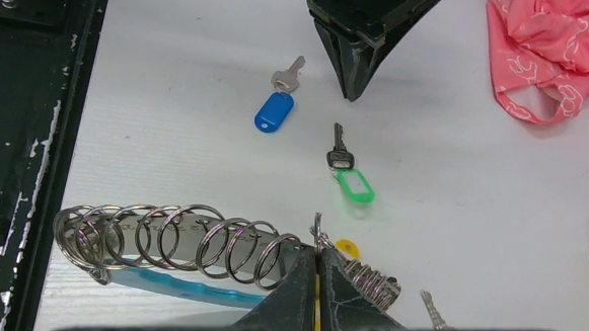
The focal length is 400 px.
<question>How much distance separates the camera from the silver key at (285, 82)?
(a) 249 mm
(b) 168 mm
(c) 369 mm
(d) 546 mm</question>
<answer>c</answer>
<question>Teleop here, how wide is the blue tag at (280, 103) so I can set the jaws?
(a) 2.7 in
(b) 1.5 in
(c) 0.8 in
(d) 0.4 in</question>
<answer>c</answer>
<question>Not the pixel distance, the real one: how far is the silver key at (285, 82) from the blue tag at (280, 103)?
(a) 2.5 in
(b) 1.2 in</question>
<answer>b</answer>
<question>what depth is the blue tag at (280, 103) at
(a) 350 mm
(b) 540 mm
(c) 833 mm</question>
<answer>a</answer>
